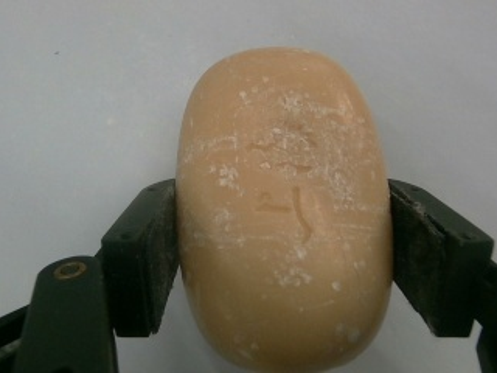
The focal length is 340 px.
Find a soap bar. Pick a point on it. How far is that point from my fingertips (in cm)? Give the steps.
Where the fingertips would meet: pixel (279, 205), depth ≈ 11.2 cm
Soap bar: pixel (283, 202), depth ≈ 7.4 cm
Ahead = object depth - fingertip depth = 7.4 - 11.2 = -3.8 cm
Right of the fingertips ≈ -0.2 cm
Down from the fingertips ≈ -0.3 cm
Total distance = sqrt(ahead^2 + right^2 + down^2) = sqrt((-3.8)^2 + (-0.2)^2 + (-0.3)^2) = 3.8 cm
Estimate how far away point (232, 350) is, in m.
0.07
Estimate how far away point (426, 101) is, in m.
0.14
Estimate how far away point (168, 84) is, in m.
0.14
